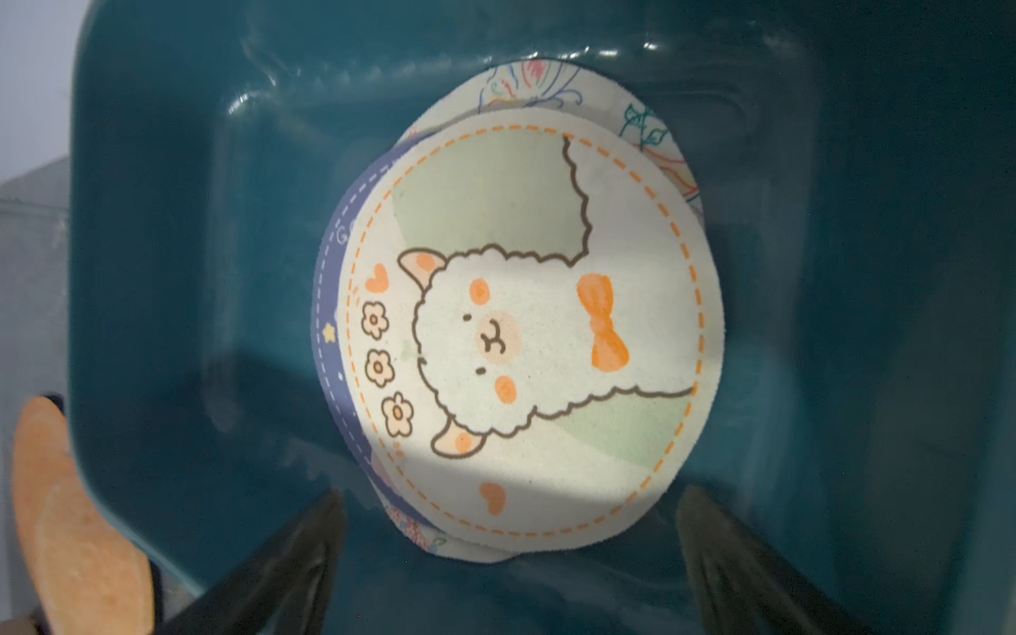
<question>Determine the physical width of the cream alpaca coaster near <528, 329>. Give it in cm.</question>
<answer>I'd put it at 17.0 centimeters.</answer>
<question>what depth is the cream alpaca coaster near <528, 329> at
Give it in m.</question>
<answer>It's roughly 0.145 meters from the lens.</answer>
